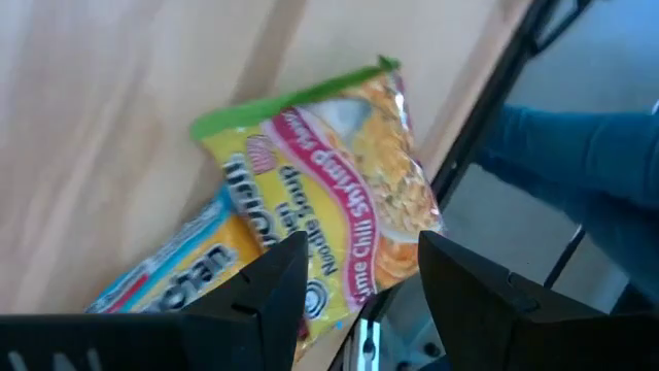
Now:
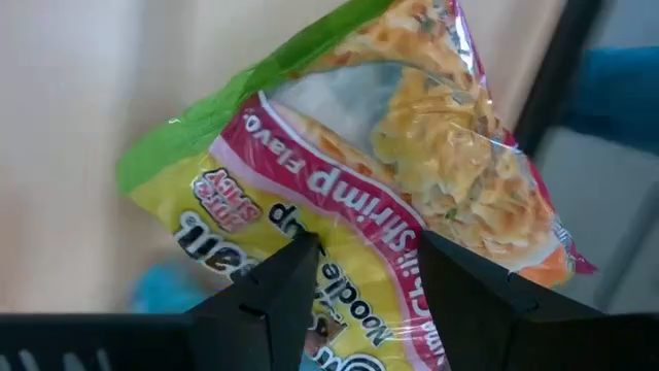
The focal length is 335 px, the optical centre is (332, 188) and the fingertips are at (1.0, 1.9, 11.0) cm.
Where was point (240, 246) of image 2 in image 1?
[258, 184]
